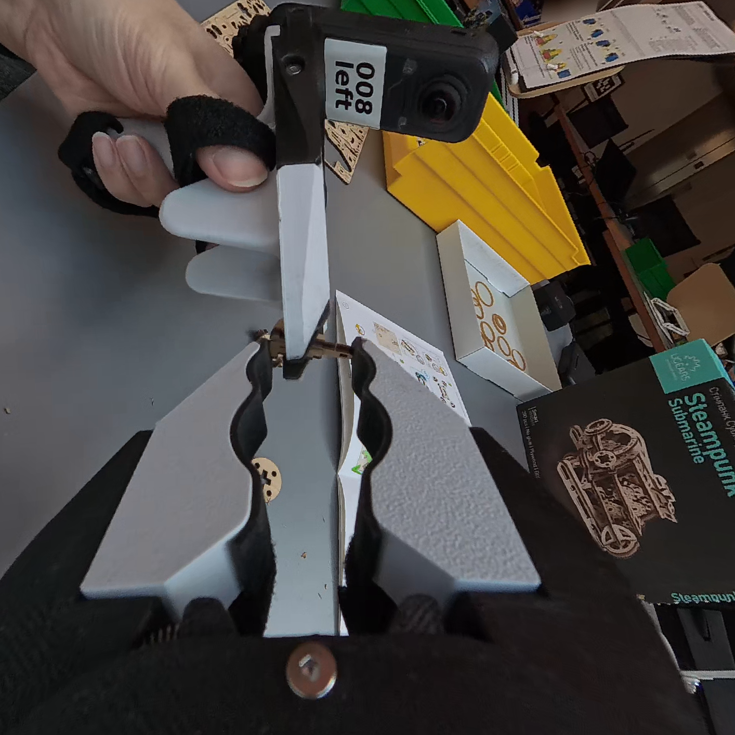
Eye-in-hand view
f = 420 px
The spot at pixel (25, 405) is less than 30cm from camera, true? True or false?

True

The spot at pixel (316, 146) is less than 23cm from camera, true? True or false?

True

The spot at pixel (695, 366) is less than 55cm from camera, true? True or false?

True

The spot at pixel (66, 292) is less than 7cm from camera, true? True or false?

False

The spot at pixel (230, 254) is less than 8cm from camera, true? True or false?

False

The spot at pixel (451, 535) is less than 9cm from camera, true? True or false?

True

